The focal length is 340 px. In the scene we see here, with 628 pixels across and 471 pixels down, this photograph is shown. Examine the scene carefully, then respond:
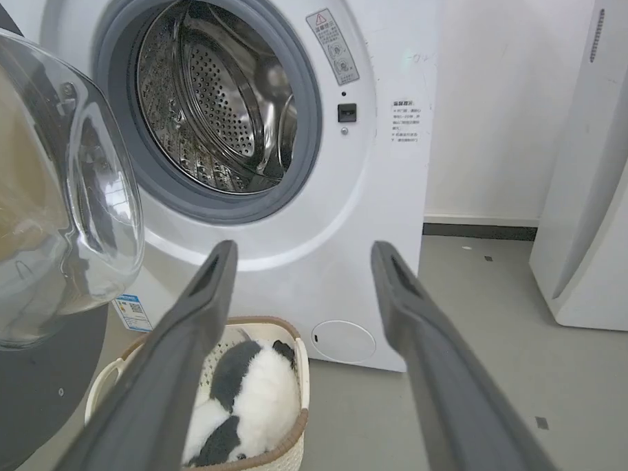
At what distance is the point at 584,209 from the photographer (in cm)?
59.9

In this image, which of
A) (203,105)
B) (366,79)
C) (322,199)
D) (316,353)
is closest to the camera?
(366,79)

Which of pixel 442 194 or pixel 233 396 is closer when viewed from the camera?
pixel 233 396

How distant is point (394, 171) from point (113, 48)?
1.332 feet

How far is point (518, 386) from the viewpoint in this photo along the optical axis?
0.609 m

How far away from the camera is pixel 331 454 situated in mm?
533

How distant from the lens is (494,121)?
32.24 inches

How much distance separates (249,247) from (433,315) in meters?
0.490

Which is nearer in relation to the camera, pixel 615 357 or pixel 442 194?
pixel 615 357

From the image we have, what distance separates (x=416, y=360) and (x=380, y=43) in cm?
35.6

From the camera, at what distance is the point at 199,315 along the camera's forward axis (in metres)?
0.080

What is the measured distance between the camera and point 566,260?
2.174ft

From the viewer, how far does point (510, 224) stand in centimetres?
95.0

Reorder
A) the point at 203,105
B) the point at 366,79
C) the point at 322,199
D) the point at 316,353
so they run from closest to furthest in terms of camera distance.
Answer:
1. the point at 366,79
2. the point at 322,199
3. the point at 316,353
4. the point at 203,105

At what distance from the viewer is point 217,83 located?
31.18 inches

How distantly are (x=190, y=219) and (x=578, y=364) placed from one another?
2.458 ft

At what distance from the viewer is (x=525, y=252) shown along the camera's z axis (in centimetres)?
93.3

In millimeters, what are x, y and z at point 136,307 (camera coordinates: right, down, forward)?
(-372, 150, 690)

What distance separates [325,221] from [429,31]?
263mm

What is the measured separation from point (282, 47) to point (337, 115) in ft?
0.330

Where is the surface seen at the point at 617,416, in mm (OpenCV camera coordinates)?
(491, 293, 545)

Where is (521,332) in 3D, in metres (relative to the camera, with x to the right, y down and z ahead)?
(0.427, 0.200, 0.710)
